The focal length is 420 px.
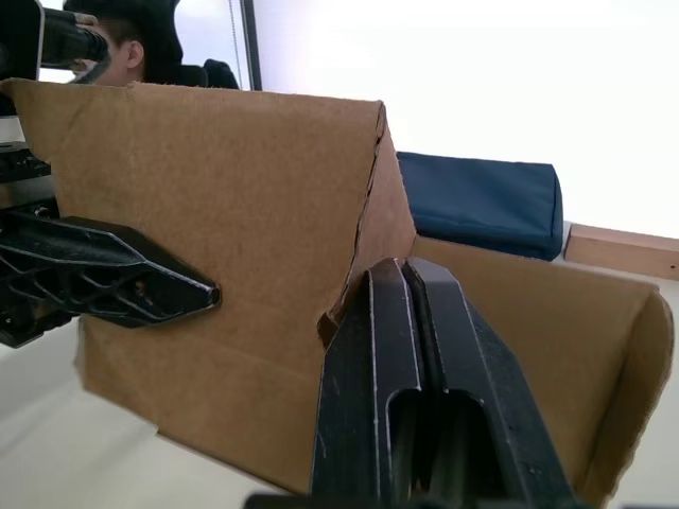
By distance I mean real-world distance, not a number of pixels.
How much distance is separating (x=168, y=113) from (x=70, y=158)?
4.1 cm

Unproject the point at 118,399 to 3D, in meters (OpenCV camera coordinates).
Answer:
(-0.075, 0.050, 0.139)

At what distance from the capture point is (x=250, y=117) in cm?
8.9

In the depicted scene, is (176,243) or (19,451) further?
(19,451)

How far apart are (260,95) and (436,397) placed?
0.068 metres

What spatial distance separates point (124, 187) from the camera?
0.365ft

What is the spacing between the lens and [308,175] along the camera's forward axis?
8.8 centimetres

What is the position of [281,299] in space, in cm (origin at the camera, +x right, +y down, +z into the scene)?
(-1.4, 1.2, 10.0)

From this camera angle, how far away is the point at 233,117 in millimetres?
91

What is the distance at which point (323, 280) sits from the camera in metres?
0.092

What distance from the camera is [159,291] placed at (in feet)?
0.351

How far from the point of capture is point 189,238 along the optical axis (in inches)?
4.19

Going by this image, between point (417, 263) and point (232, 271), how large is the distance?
0.152 ft

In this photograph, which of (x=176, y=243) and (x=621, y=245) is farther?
(x=621, y=245)

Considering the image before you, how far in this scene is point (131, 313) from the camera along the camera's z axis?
0.111 metres

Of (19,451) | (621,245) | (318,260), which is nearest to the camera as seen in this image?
(318,260)

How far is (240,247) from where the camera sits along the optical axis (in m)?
0.101

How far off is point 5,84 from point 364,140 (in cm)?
10.9

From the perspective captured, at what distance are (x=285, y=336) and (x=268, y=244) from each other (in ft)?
0.077

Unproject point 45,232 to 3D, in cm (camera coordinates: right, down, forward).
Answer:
(-8.3, -0.5, 11.6)

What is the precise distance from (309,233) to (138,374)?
0.082 m

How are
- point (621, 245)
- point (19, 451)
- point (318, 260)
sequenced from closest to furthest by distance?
point (318, 260)
point (19, 451)
point (621, 245)

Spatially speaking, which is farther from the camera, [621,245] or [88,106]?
[621,245]
